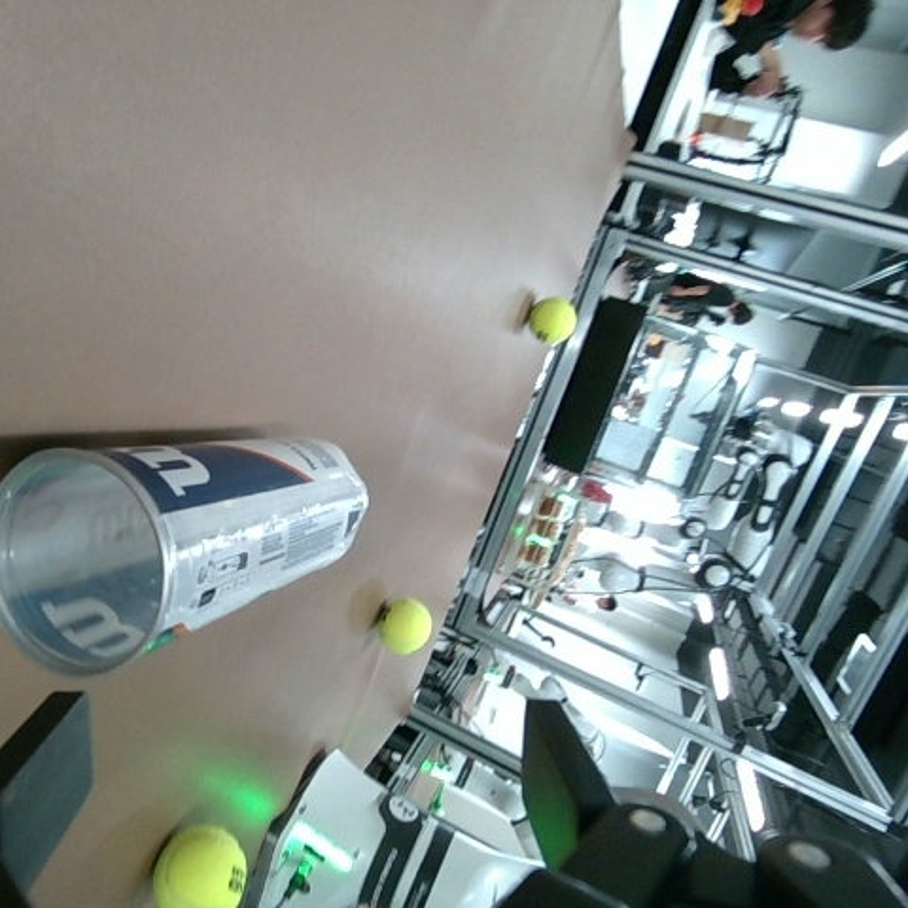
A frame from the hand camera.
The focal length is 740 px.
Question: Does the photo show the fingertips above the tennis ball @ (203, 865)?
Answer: Yes.

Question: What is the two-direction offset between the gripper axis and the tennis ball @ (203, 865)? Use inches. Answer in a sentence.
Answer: The alignment correction needed for the tennis ball @ (203, 865) in the end effector's frame is 3.8 inches to the left and 9.8 inches down.

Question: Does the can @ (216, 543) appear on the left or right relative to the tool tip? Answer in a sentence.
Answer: To reach the can @ (216, 543), the hand has to go left.

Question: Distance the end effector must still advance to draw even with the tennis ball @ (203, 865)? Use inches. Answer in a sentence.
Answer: Only counting the approach direction, the tennis ball @ (203, 865) is forward of the fingertip plane by 12.7 inches.

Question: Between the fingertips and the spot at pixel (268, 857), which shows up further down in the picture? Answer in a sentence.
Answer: In the picture, the spot at pixel (268, 857) appears further down.

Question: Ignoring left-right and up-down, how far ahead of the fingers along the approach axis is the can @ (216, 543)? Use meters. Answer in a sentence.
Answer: The along-axis distance from the fingertips to the can @ (216, 543) works out to 0.106 meters.

